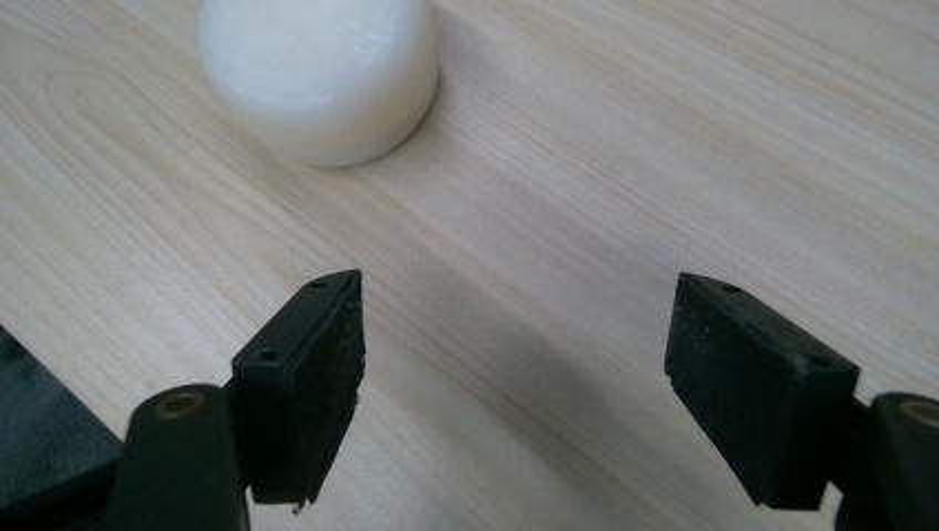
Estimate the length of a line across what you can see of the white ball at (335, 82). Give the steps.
Physical span ≈ 6.0 cm
Endpoints: (211, 82), (435, 82)
Apparent span = 435 − 211 = 224 px
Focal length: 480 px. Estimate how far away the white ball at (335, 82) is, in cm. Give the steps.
Depth = focal length × physical span ÷ apparent span = 480 × 6.0 ÷ 224 = 12.9 cm
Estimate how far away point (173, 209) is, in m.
0.155
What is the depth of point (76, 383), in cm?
14.5
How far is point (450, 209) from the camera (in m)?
0.149
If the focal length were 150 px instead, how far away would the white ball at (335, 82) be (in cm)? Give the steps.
Depth = focal length × physical span ÷ apparent span = 150 × 6.0 ÷ 224 = 4.0 cm
